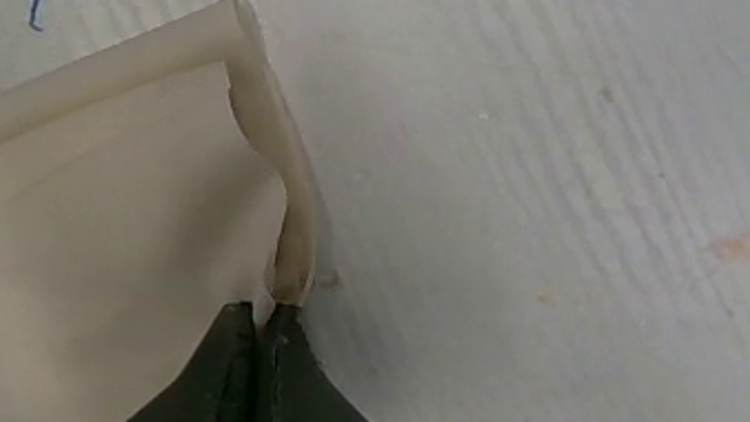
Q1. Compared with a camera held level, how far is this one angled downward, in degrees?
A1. 78

